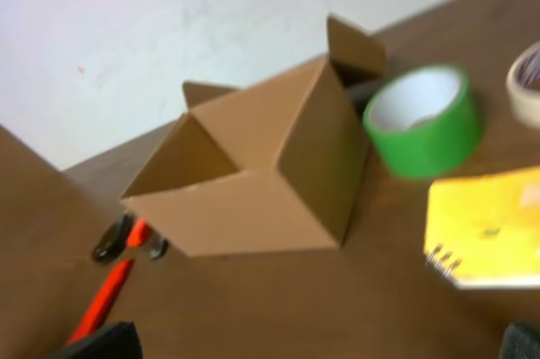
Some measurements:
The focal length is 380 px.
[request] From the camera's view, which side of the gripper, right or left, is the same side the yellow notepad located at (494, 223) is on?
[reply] Right
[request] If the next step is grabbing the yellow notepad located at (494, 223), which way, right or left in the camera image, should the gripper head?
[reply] Right
